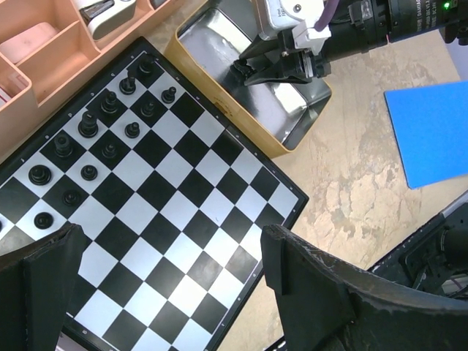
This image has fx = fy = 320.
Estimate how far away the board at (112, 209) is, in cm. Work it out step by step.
True span ~ 28.0 cm
Opposite edges: (34, 133), (230, 324)
Span in pixels = sqrt((230 - 34)**2 + (324 - 133)**2) = 274 px
Distance = focal length * true span / span in pixels = 320 * 28.0 / 274 = 32.7 cm
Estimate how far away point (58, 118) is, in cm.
30.7
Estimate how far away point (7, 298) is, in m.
0.09
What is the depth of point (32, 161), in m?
0.29
